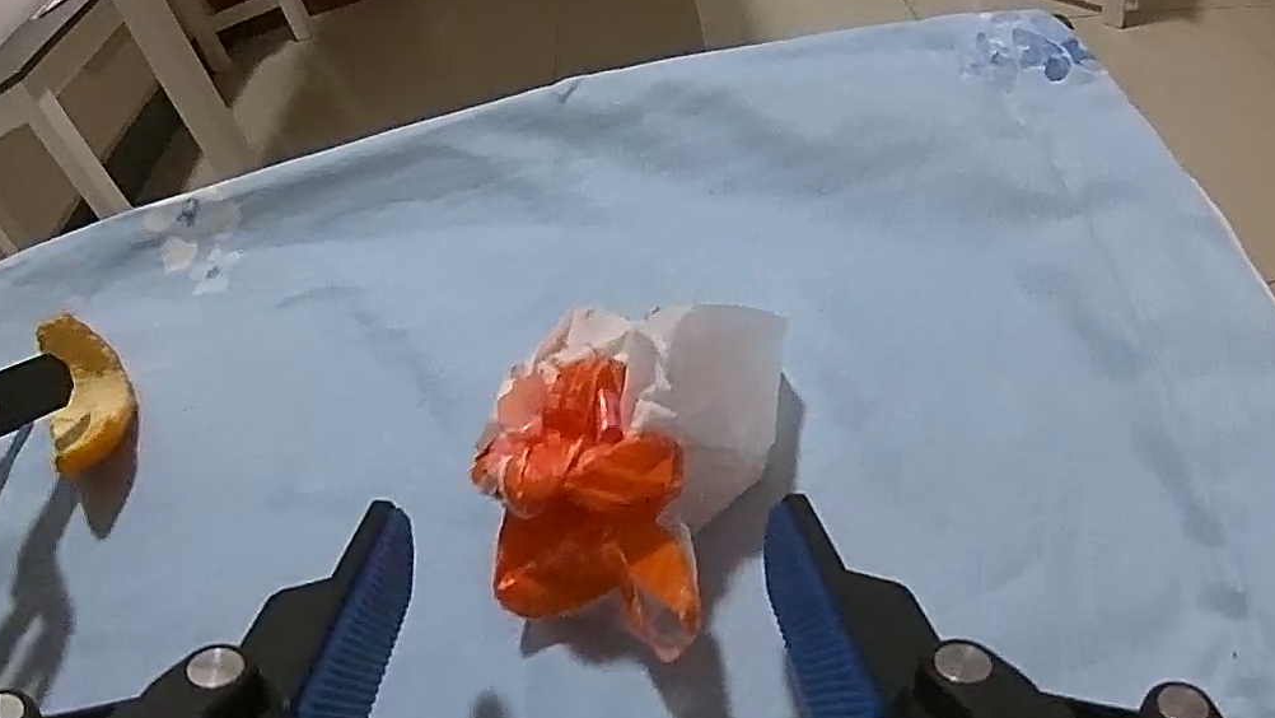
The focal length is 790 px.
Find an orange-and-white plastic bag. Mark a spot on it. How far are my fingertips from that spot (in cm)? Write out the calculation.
Where the fingertips would meet: at (600, 533), depth ≈ 12.9 cm
Orange-and-white plastic bag: at (624, 433), depth ≈ 13.0 cm
Ahead = object depth − fingertip depth = 13.0 − 12.9 = 0.1 cm
Right of the fingertips ≈ 0.4 cm
Down from the fingertips ≈ -1.7 cm
Distance = √(ahead² + right² + down²) = √(0.1² + 0.4² + (-1.7)²) = 1.7 cm
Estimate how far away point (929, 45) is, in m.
0.222
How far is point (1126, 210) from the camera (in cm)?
16.6
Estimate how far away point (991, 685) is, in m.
0.069
